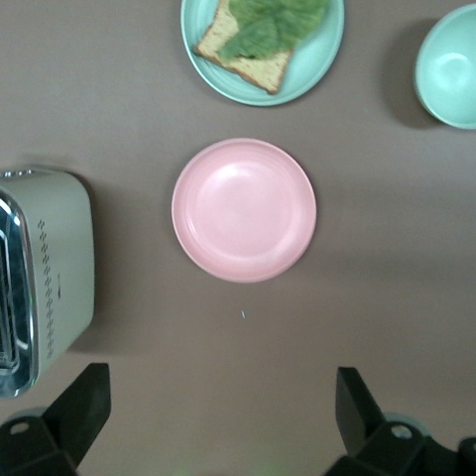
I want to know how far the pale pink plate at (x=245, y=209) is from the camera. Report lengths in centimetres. 54.5 centimetres
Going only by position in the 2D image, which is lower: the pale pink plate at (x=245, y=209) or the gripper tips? the gripper tips
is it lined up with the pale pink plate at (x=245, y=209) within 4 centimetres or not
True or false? false
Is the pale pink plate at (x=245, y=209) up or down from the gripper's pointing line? up
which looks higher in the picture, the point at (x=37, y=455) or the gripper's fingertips the gripper's fingertips
